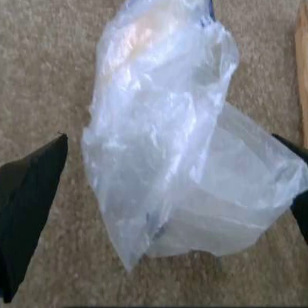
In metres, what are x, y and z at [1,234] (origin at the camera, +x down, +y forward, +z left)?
(0.018, 0.071, 0.045)

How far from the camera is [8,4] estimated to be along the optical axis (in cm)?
17.7

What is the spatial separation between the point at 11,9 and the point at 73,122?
92mm

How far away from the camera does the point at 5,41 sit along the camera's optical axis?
6.36 inches

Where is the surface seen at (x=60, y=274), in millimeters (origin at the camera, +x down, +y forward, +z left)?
(41, 111, 42)

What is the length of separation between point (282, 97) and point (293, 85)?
2.0 centimetres

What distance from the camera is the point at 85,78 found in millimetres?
163

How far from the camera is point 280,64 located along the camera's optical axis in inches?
8.55

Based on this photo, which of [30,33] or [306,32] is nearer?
[30,33]

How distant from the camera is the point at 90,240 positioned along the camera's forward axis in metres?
0.120

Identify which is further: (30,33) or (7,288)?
(30,33)

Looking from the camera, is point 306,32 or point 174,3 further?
point 306,32

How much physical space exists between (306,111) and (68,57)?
0.565 feet

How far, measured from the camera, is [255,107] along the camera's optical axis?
186 millimetres

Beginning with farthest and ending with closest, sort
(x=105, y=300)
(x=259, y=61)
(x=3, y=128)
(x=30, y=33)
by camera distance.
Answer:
(x=259, y=61)
(x=30, y=33)
(x=3, y=128)
(x=105, y=300)

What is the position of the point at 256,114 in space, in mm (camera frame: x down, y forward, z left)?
(-22, 183, -75)

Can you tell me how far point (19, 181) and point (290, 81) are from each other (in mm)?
213

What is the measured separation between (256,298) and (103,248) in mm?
79

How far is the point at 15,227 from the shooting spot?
7.8 centimetres

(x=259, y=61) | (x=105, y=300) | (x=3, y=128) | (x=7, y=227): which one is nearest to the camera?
(x=7, y=227)

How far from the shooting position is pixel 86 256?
0.117 metres

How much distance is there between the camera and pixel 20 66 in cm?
15.6

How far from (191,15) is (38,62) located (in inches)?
4.11
